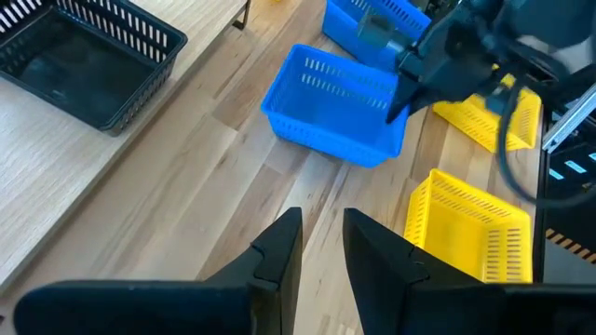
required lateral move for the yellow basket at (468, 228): Right.
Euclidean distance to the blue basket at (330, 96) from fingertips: 0.340 m.
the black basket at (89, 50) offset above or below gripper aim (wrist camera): 0.067 m up.
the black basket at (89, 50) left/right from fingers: 0.235 m left.
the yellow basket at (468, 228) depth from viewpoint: 0.424 m.
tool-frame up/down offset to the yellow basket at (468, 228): 0.166 m down.
